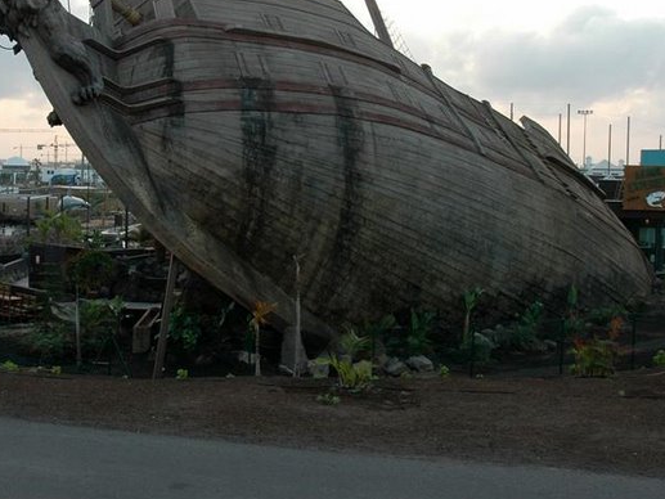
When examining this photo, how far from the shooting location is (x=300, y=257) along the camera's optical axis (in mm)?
15507

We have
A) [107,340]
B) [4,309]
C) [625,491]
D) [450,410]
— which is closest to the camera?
[625,491]

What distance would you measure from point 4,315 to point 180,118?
10690mm

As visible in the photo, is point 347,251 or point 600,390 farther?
point 347,251

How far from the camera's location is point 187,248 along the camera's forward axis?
14.7 meters

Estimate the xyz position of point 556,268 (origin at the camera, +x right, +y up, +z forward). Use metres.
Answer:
(4.91, -0.39, 20.43)

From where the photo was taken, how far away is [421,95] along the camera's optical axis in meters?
19.1

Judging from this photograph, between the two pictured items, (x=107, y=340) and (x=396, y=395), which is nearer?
(x=396, y=395)

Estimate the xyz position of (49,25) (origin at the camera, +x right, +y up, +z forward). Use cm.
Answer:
(-467, 371, 1435)

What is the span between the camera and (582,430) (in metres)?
10.4

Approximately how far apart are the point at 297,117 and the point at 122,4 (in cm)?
638

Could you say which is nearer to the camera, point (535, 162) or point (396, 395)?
point (396, 395)

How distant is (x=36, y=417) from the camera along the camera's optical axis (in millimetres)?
10529

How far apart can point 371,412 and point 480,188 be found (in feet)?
26.6

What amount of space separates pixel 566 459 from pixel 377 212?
757 centimetres

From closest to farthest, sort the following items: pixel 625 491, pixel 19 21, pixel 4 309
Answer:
pixel 625 491 < pixel 19 21 < pixel 4 309

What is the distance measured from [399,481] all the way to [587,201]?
1604 centimetres

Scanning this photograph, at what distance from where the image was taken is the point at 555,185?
21211 mm

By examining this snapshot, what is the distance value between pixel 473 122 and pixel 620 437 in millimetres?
11491

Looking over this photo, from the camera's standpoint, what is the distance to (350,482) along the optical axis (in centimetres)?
837

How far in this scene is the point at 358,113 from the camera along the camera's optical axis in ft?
54.1

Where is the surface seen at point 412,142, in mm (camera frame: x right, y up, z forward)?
(1502, 2048, 17176)

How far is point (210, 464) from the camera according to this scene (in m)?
8.78
